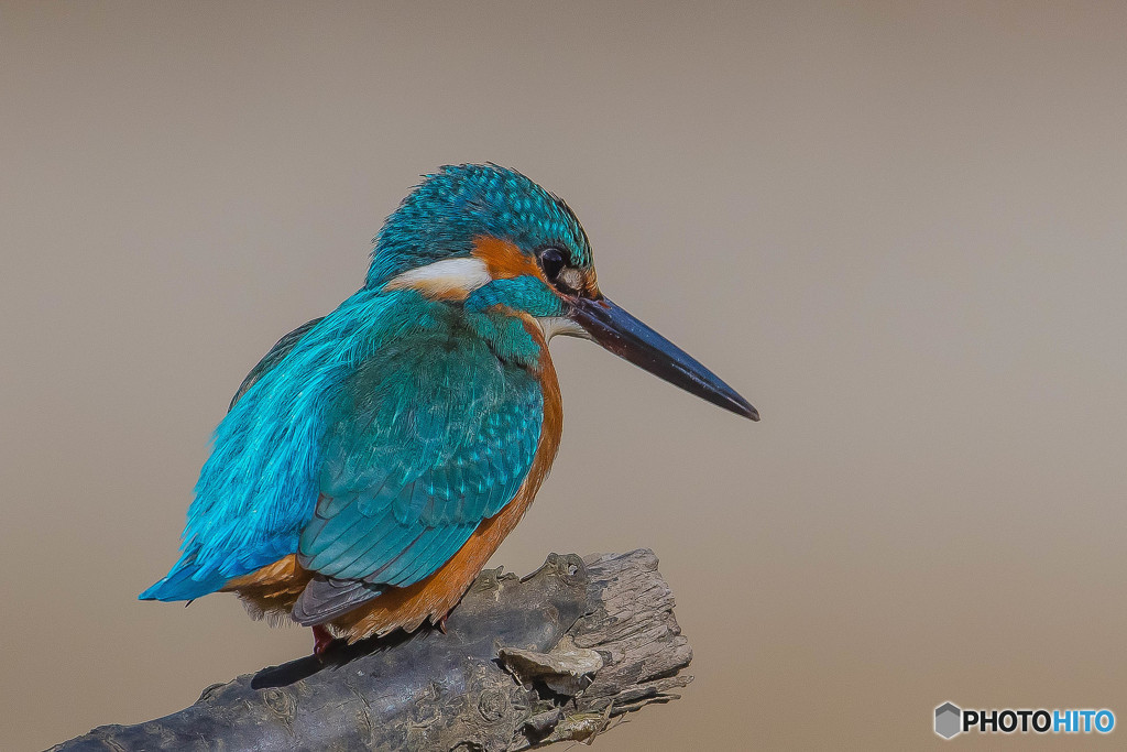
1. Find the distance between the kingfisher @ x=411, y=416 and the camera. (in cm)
27.7 cm
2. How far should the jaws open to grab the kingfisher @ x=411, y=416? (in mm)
52 mm
